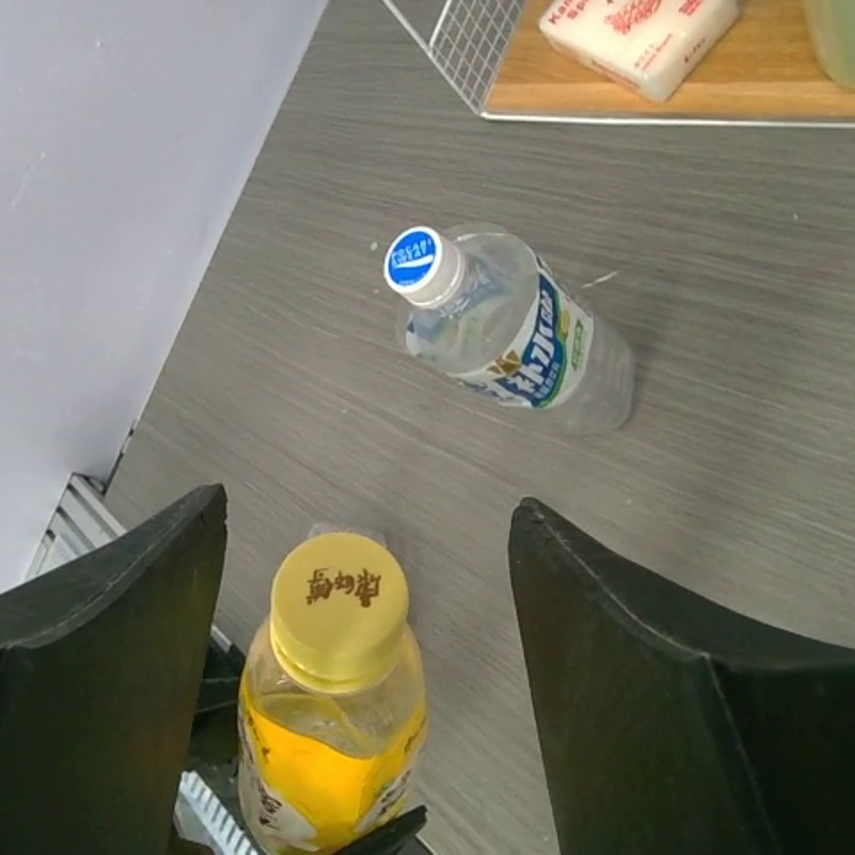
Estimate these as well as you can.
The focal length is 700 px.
Input: If the blue-labelled bottle at pixel x=487, y=316 started tipping sideways toward the cap at pixel x=341, y=595, which side of the blue-labelled bottle at pixel x=487, y=316, right or left as the camera sees it, would need a brace?
Output: left
Input: In a mirror-image copy of the picture, is the yellow bottle at pixel x=332, y=690 farther left than the blue-labelled bottle at pixel x=487, y=316?
Output: no
Input: Suppose a depth-based mist overlay is applied to the picture. Which of the yellow bottle at pixel x=332, y=690 or the blue-labelled bottle at pixel x=487, y=316 would be hidden more by the mist?
Output: the blue-labelled bottle
Input: Would the lens need a longer focus distance for the blue-labelled bottle at pixel x=487, y=316 than for the yellow bottle at pixel x=332, y=690?
Output: yes
Input: With pixel rows counted downward from the top edge, which has the smaller row number, the blue-labelled bottle at pixel x=487, y=316 or the cap at pixel x=341, y=595?
Output: the blue-labelled bottle
